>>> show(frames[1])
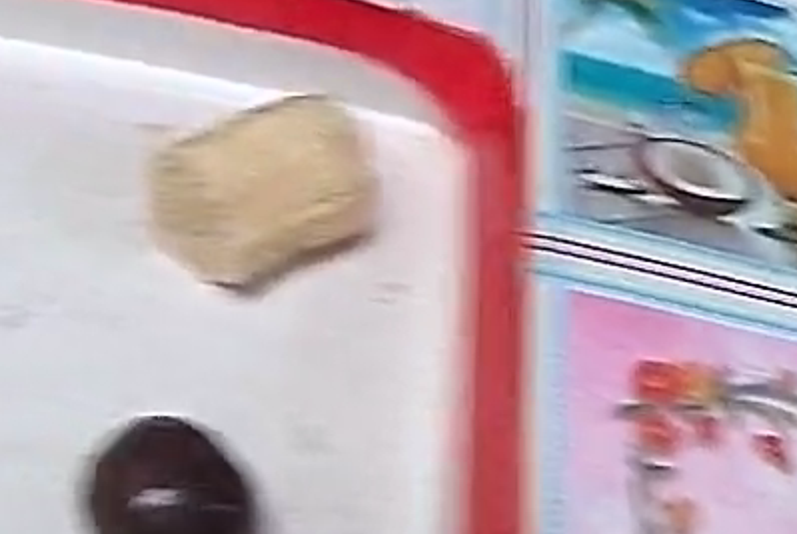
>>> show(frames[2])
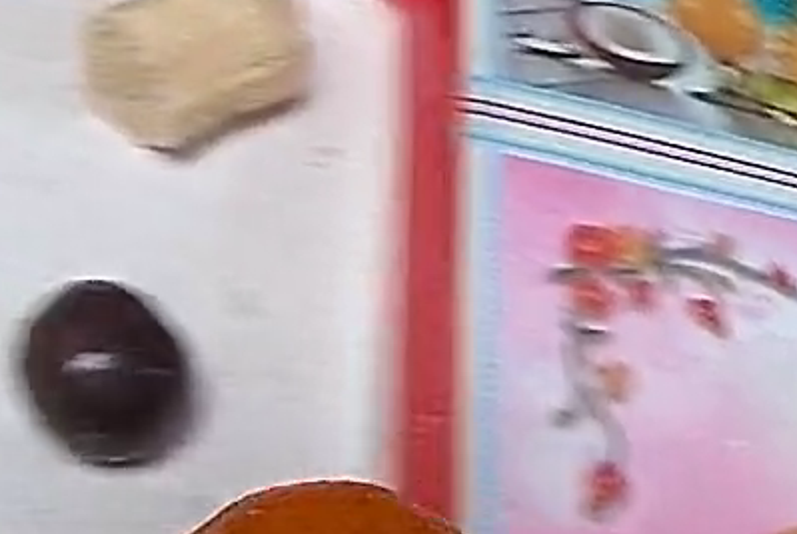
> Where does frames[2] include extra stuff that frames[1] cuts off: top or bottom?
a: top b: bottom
b
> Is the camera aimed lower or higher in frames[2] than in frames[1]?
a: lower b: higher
a
